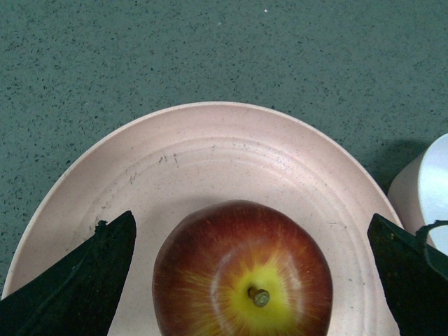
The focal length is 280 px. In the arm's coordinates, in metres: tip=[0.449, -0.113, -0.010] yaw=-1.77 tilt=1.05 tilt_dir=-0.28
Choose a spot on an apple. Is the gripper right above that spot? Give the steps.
Apple: pixel (240, 271)
Going straight down, the gripper lands at: (247, 229)
Offset right in the image ≈ -0.003 m
Offset up in the image ≈ -0.016 m
Image right, in the arm's axes = (cos(yaw), sin(yaw)) = (cos(-1.77), sin(-1.77)) = (-0.198, -0.980)
Image up, in the arm's axes = (-sin(yaw), cos(yaw)) = (0.980, -0.198)
Move = offset right × image right + offset up × image up = -0.003 × (-0.198, -0.980) + (-0.016) × (0.980, -0.198) = (-0.015, 0.006) m
New position = tip + move = (0.449, -0.113) + (-0.015, 0.006) = (0.434, -0.107) m
Distance to move = √((-0.015)² + 0.006²) = 0.016 m
Lined up (within 0.02 m)? 0.016 < 0.02, so yes
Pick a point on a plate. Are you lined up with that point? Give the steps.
Plate: pixel (183, 159)
Going straight down, the gripper lands at: (247, 229)
Offset right in the image ≈ -0.029 m
Offset up in the image ≈ 0.066 m
Image right, in the arm's axes = (cos(yaw), sin(yaw)) = (cos(-1.77), sin(-1.77)) = (-0.198, -0.980)
Image up, in the arm's axes = (-sin(yaw), cos(yaw)) = (0.980, -0.198)
Move = offset right × image right + offset up × image up = -0.029 × (-0.198, -0.980) + 0.066 × (0.980, -0.198) = (0.070, 0.015) m
New position = tip + move = (0.449, -0.113) + (0.070, 0.015) = (0.519, -0.098) m
Distance to move = √(0.070² + 0.015²) = 0.072 m
Lined up (within 0.02 m)? 0.072 ≥ 0.02, so no
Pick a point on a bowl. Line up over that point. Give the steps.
Bowl: pixel (417, 194)
Going straight down, the gripper lands at: (247, 229)
Offset right in the image ≈ 0.112 m
Offset up in the image ≈ 0.037 m
Image right, in the arm's axes = (cos(yaw), sin(yaw)) = (cos(-1.77), sin(-1.77)) = (-0.198, -0.980)
Image up, in the arm's axes = (-sin(yaw), cos(yaw)) = (0.980, -0.198)
Move = offset right × image right + offset up × image up = 0.112 × (-0.198, -0.980) + 0.037 × (0.980, -0.198) = (0.014, -0.117) m
New position = tip + move = (0.449, -0.113) + (0.014, -0.117) = (0.463, -0.230) m
Distance to move = √(0.014² + (-0.117)²) = 0.118 m
Lined up before moving (within 0.02 m)? 0.118 ≥ 0.02, so no
